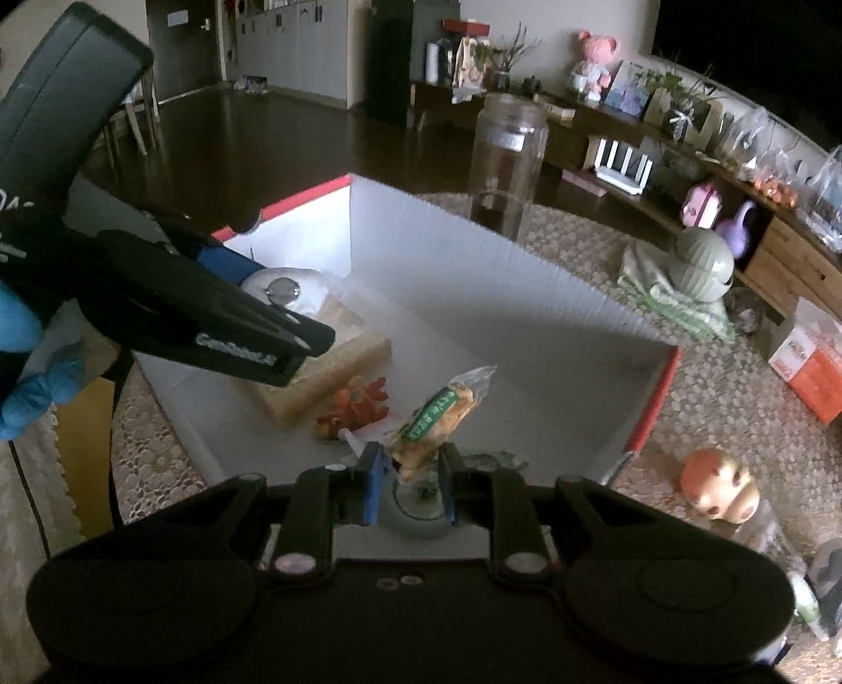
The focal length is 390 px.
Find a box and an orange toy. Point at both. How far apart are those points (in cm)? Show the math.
Box: pixel (500, 294), depth: about 26.4 cm
Orange toy: pixel (358, 408), depth: about 25.7 cm
Difference across the image: about 12.3 cm
Depth difference = 26.4 - 25.7 = 0.7 cm
Straight-line distance = sqrt(difference across the image^2 + depth difference^2) = sqrt(12.3^2 + 0.7^2) = 12.3 cm
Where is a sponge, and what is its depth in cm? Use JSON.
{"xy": [337, 374], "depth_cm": 27.0}
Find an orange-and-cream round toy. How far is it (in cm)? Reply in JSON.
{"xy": [721, 483], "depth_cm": 19.8}
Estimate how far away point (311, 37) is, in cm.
229.9
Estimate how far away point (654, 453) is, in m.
0.263
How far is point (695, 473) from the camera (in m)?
0.217
